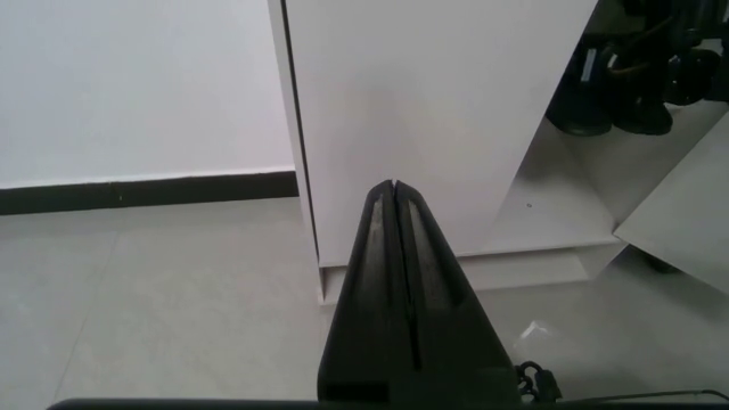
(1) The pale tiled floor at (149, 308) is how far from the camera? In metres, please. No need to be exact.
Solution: 0.51 metres
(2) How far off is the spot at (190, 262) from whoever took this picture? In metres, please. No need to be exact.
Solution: 0.55 metres
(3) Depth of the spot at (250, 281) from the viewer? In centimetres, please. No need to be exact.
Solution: 54 centimetres
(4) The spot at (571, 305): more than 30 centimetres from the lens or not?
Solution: Yes
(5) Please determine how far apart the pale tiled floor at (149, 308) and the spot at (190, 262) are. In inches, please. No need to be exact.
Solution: 3 inches
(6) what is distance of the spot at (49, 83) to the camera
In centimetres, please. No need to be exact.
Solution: 46 centimetres
